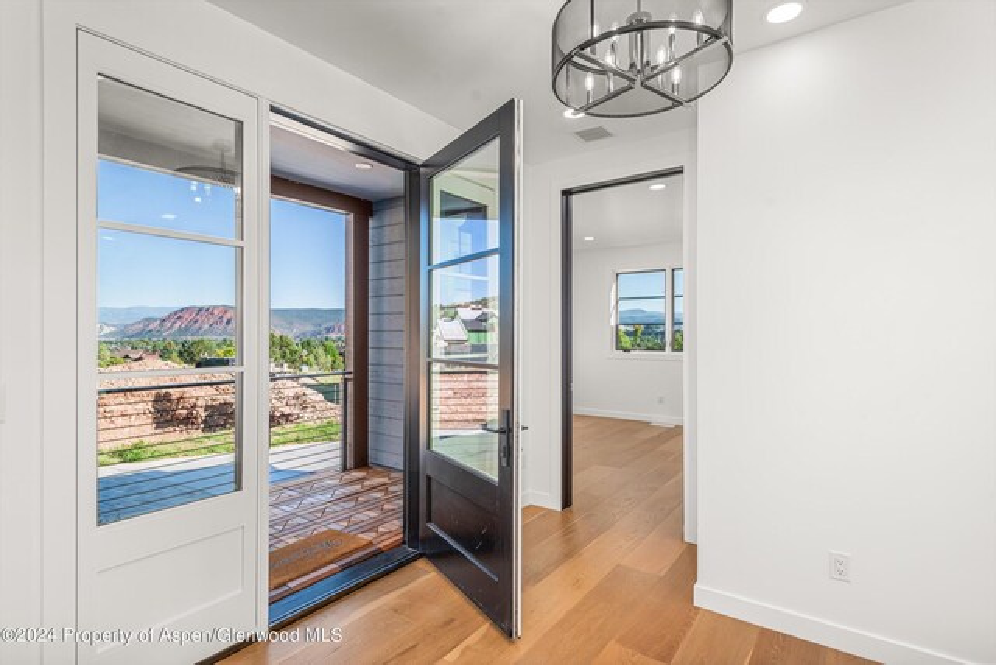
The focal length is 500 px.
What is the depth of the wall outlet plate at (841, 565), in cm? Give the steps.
Opposite edges: (840, 552), (840, 581)
Physical span ≈ 12.4 cm
Apparent span = 581 - 552 = 29 px
Depth = focal length · physical span / apparent span = 500 · 12.4 / 29 = 213.8 cm
